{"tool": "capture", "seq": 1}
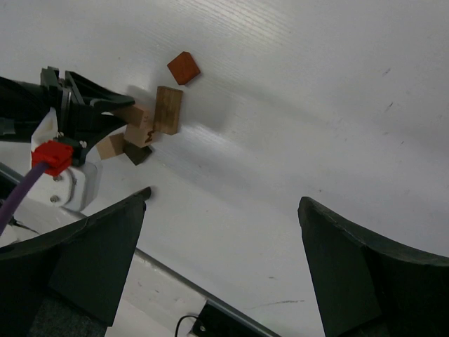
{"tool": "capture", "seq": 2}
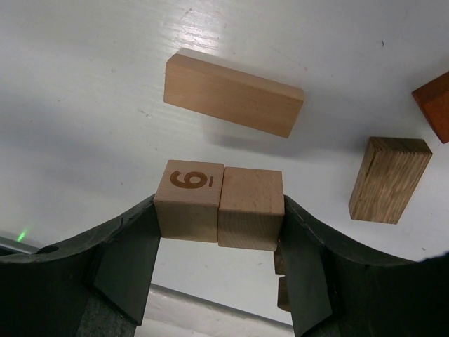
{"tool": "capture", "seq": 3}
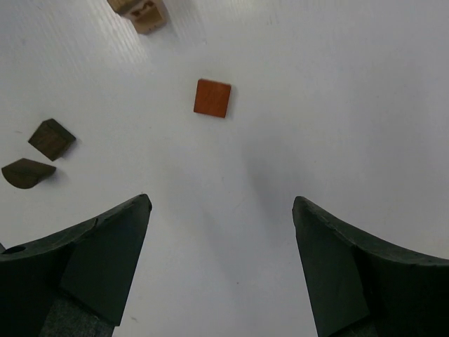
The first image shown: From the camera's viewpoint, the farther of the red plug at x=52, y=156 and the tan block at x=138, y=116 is the tan block.
